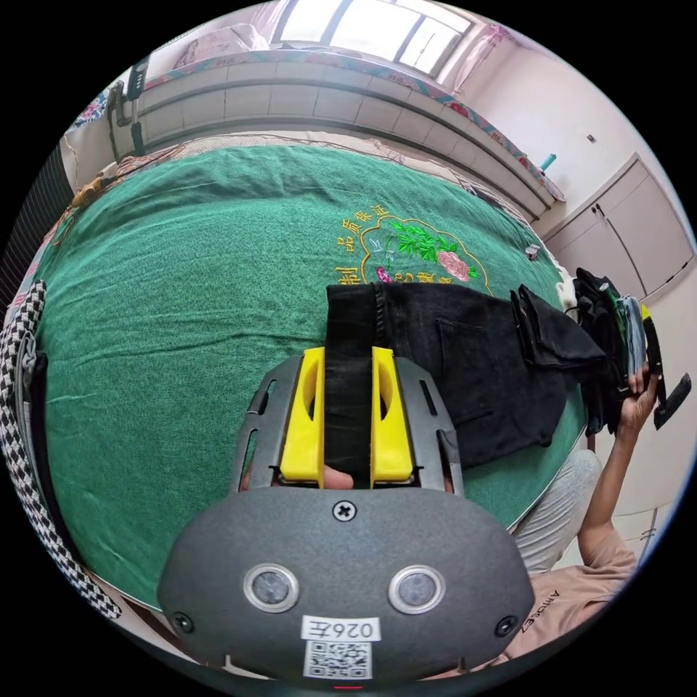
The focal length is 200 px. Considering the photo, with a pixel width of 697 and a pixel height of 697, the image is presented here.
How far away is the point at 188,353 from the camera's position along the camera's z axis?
0.15 metres

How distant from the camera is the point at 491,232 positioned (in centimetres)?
39.4

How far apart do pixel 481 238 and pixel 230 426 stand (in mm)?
550

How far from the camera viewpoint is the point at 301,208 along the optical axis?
24.5 centimetres

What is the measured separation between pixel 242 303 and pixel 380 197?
0.980 feet

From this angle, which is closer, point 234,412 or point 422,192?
point 234,412

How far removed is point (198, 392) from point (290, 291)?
0.13 meters

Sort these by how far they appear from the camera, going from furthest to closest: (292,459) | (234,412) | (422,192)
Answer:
1. (422,192)
2. (234,412)
3. (292,459)

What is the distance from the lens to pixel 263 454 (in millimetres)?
73

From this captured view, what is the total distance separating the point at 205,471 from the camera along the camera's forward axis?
123mm

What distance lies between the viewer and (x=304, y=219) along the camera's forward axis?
0.768ft

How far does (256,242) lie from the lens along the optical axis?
19.9cm

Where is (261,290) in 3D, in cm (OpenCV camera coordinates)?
(-8.7, -6.2, 18.3)

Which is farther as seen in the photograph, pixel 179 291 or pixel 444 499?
pixel 179 291

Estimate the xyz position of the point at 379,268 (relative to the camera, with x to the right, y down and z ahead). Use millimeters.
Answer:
(37, -110, 249)

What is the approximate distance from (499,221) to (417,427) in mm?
680

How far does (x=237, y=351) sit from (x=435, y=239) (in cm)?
34.4

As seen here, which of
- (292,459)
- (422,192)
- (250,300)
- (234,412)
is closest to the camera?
(292,459)

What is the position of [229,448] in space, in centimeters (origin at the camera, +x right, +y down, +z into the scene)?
(-9.7, 7.5, 13.5)

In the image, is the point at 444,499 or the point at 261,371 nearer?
the point at 444,499

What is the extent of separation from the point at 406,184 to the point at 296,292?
1.172 feet

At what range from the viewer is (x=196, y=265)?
6.72 inches

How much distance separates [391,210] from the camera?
0.960ft
